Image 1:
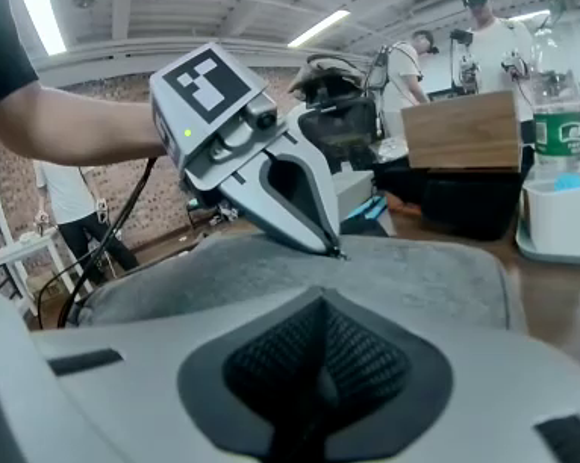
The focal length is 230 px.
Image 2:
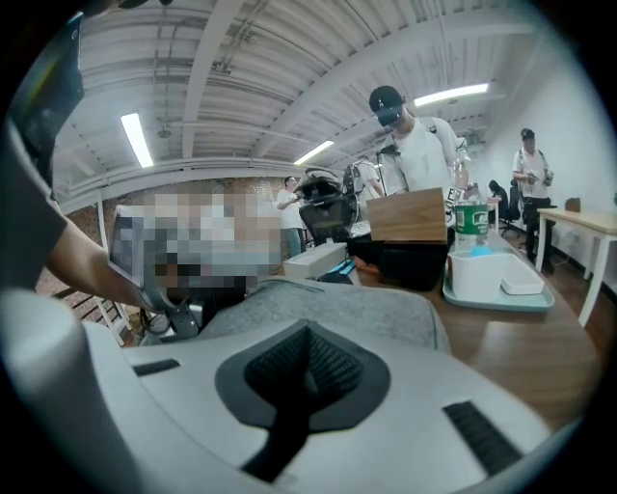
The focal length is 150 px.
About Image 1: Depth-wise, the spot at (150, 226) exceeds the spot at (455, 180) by 2.78 m.
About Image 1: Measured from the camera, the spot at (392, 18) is 2.66 m away.
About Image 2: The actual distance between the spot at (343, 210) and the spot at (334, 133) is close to 3.06 m.
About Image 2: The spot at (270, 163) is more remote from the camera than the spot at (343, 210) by 2.05 m.
